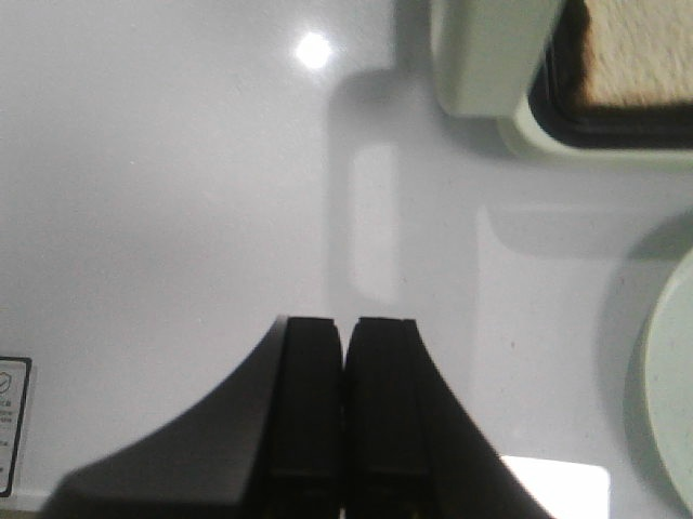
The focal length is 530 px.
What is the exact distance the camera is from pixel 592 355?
0.300m

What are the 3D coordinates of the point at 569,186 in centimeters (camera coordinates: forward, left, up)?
(31.9, -13.2, 2.9)

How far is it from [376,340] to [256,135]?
0.238m

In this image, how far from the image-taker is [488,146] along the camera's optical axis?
32.3cm

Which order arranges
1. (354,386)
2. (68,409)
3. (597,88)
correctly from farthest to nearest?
(68,409)
(597,88)
(354,386)

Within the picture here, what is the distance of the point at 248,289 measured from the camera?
11.97 inches

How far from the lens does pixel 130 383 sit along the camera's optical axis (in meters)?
0.293

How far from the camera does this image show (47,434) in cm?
28.7

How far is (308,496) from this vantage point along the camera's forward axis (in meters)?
0.071

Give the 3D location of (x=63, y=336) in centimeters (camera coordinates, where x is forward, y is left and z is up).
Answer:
(29.7, 15.7, -5.6)

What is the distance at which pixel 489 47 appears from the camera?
0.167 metres

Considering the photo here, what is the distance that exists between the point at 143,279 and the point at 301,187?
0.104 meters

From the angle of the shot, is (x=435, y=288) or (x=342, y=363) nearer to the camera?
(x=342, y=363)

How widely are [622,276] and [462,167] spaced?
0.363 ft

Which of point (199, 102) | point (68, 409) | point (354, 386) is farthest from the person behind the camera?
point (199, 102)

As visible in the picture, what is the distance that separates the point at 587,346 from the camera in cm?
30.1

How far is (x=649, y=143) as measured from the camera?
0.870 feet

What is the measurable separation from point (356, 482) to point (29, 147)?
12.55 inches

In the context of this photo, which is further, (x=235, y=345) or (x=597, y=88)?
(x=235, y=345)

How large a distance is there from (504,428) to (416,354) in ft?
0.727

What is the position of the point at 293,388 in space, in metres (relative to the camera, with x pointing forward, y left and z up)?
(0.089, 0.009, -0.026)

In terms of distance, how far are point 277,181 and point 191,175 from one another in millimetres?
51
